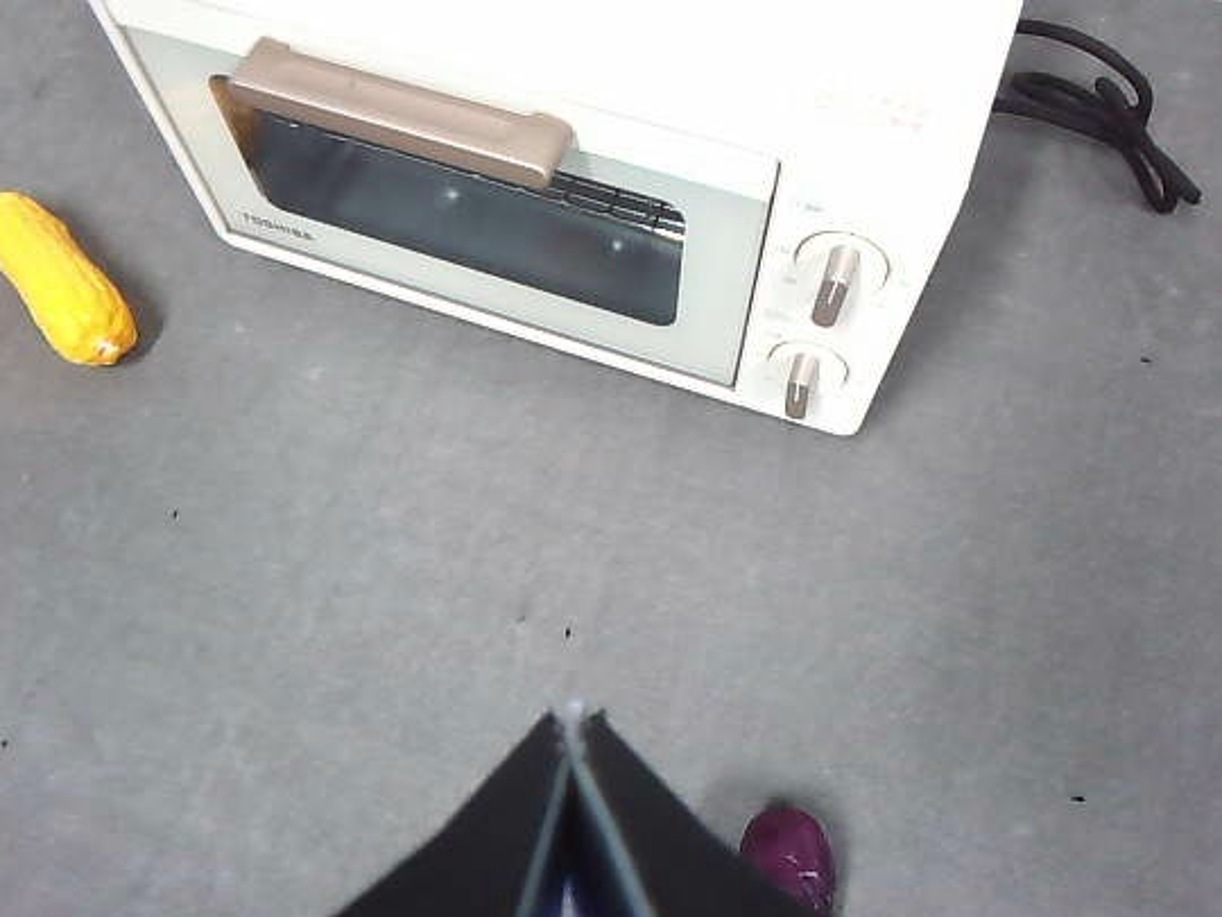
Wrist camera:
Set the gripper width for the bumpy yellow vegetable at <80, 311>: how wide is it in centimetres? Answer in JSON.
=> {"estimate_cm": 4.0}
